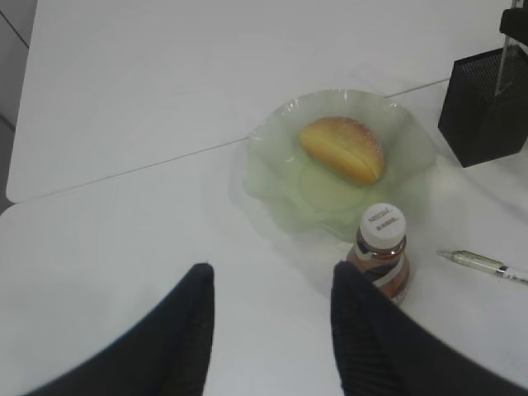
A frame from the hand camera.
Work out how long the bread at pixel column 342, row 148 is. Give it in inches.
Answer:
Looks like 4.2 in.
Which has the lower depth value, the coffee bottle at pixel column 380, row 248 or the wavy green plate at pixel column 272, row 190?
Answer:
The coffee bottle.
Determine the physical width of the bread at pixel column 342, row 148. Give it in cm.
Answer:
Somewhere near 6.4 cm.
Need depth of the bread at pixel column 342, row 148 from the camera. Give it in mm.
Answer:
The camera is 470 mm from the bread at pixel column 342, row 148.
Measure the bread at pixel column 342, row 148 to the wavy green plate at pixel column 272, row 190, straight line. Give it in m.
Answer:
Just about 0.097 m.
